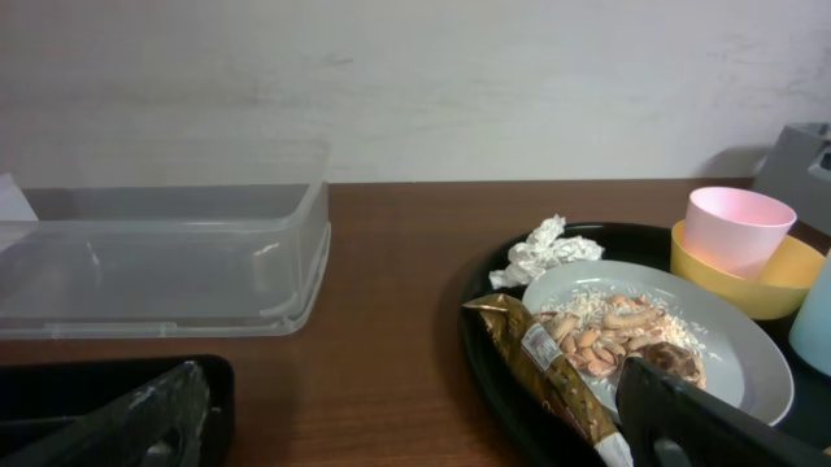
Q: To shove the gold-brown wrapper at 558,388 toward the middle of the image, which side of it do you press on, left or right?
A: Right.
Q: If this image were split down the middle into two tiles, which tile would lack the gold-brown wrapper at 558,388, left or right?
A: Left.
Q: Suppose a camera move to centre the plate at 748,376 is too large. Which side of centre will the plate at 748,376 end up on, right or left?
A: Left.
